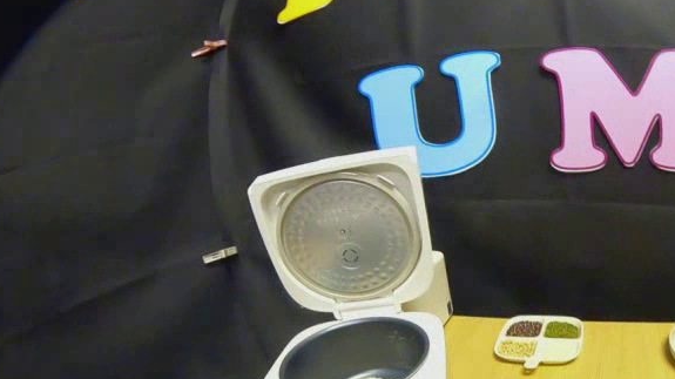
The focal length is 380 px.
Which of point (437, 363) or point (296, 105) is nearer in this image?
point (437, 363)

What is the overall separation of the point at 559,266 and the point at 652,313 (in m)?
0.24

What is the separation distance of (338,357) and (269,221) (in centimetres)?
24.2

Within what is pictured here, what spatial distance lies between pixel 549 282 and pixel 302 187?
550 millimetres

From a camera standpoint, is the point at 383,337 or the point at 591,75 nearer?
the point at 383,337

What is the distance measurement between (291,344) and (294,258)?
0.453ft

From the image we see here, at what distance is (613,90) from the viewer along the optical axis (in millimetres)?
562

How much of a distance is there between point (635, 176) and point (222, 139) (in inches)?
41.15

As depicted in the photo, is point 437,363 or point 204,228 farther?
point 204,228

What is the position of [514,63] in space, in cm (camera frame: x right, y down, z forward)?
(32.4, -31.4, 68.3)

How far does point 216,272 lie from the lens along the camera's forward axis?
1.04 metres

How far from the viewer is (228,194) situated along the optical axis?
3.549 feet

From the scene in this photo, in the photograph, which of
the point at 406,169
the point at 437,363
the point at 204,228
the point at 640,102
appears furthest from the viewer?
the point at 204,228

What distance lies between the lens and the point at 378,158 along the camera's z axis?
0.46 metres

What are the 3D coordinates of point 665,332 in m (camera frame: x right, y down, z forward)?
(0.562, 0.265, 0.421)

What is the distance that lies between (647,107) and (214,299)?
1.17m

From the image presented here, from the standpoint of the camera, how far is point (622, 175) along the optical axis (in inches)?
22.02

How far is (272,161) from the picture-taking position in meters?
1.05

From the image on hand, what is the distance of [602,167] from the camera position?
23.02 inches

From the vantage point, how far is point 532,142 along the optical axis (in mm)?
672

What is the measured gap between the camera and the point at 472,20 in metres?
0.73

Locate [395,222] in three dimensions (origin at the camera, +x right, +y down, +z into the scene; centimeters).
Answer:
(7.6, 4.9, 49.1)

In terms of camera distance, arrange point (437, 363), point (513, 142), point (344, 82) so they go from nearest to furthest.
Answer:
point (437, 363) < point (513, 142) < point (344, 82)
